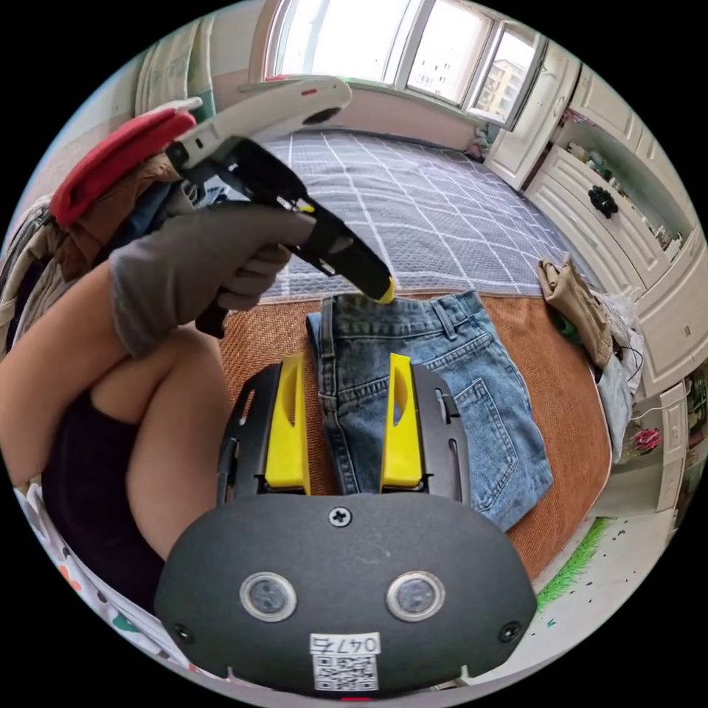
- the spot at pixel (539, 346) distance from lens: 440 millimetres
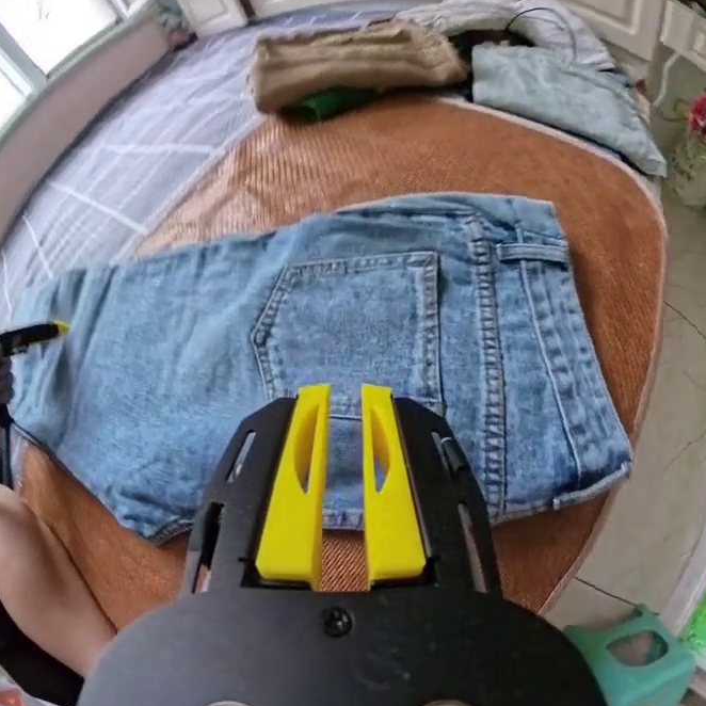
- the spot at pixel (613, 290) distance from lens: 275 millimetres
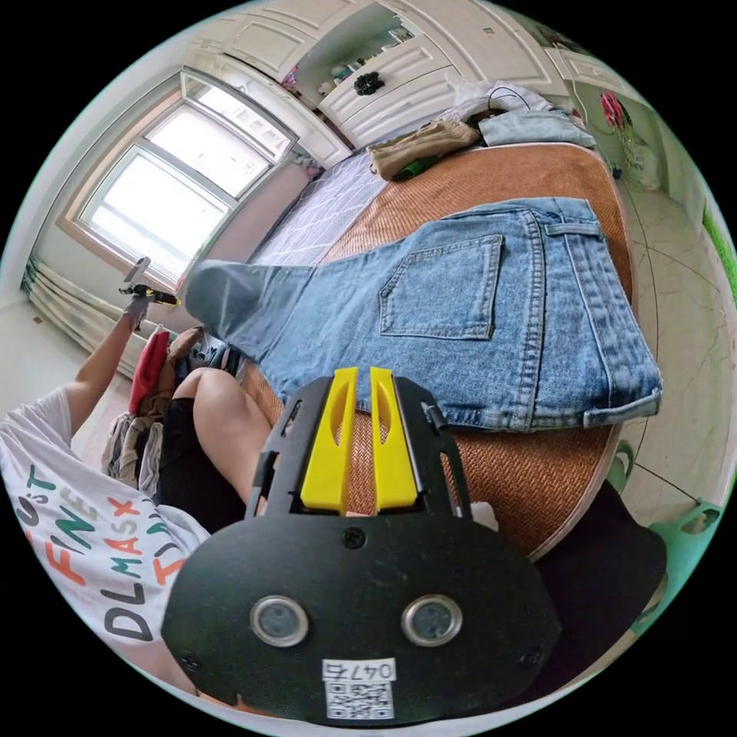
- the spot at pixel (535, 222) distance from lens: 182 millimetres
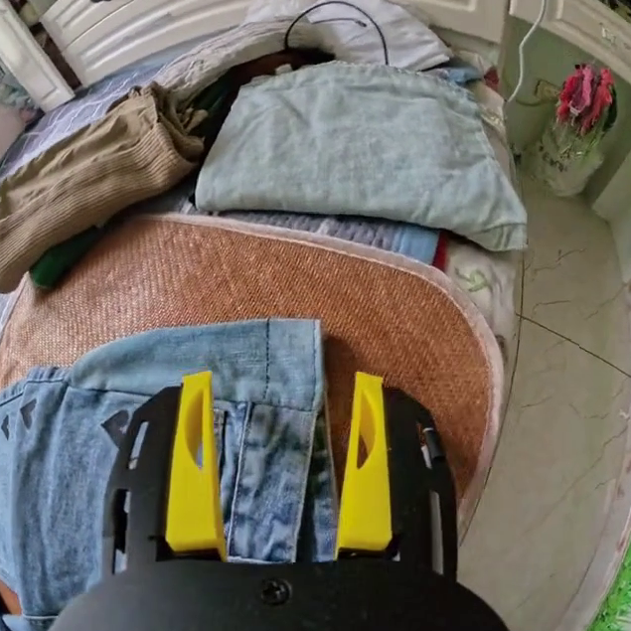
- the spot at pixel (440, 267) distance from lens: 262 millimetres
